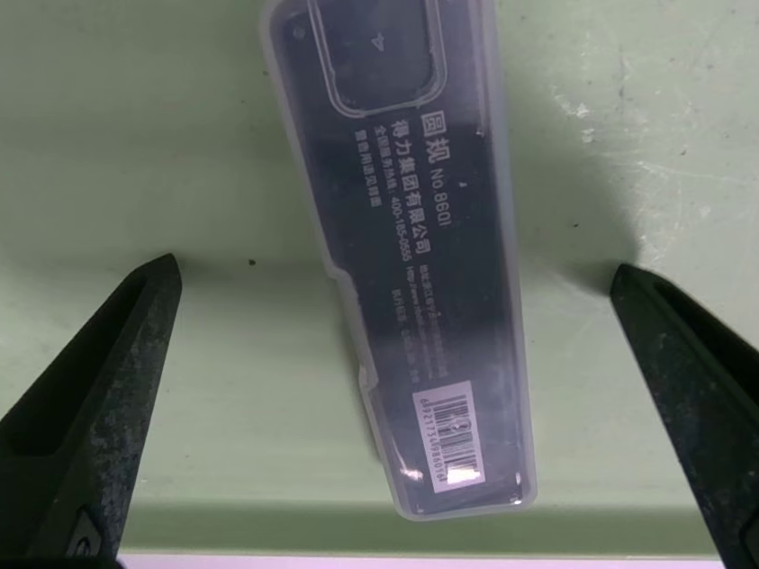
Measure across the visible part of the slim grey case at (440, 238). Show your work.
Physical span: about 3.5 cm
Opposite edges: (324, 251), (514, 231)
Apparent span = sqrt((514 - 324)^2 + (251 - 231)^2) = 191 px
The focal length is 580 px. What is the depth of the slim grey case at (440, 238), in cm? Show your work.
Depth = focal length * physical span / apparent span = 580 * 3.5 / 191 = 10.6 cm
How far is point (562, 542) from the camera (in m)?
0.166
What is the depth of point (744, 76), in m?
0.104
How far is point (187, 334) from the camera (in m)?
0.136
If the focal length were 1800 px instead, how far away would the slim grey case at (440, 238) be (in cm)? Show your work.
Depth = focal length * physical span / apparent span = 1800 * 3.5 / 191 = 33.0 cm
